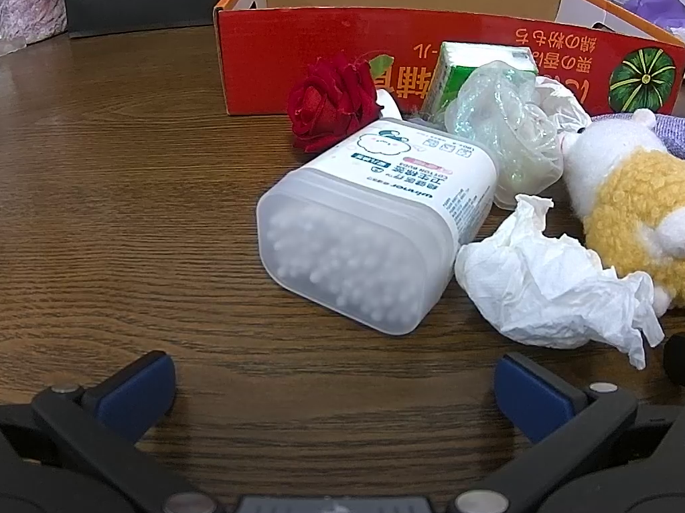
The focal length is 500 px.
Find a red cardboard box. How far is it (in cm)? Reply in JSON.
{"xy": [286, 16], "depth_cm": 26.5}
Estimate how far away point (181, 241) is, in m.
0.211
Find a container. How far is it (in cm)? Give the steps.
Location: (364, 231)
Opposite edges: (287, 174), (457, 250)
Apparent size = sqrt((457 - 287)^2 + (250 - 174)^2) = 186 px
Actual size: about 6.2 cm
Distance = focal length * actual size / apparent size = 500 * 6.2 / 186 = 16.7 cm
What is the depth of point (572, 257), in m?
0.146
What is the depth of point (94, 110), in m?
0.328
